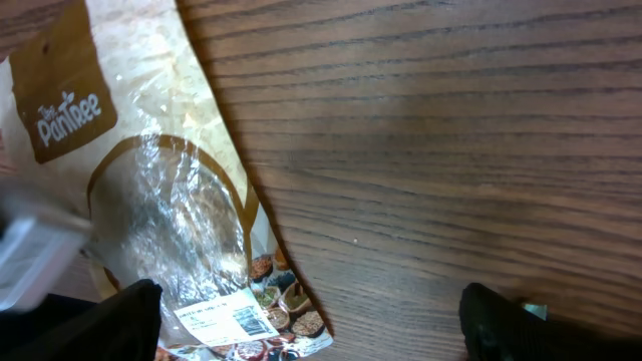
In the gripper's frame, the packet at pixel x=116, y=136's up/down displacement from the approach line is two centimetres up.
The depth of the packet at pixel x=116, y=136 is seventeen centimetres.
To bring the tool in line with the packet at pixel x=116, y=136, nudge it left.
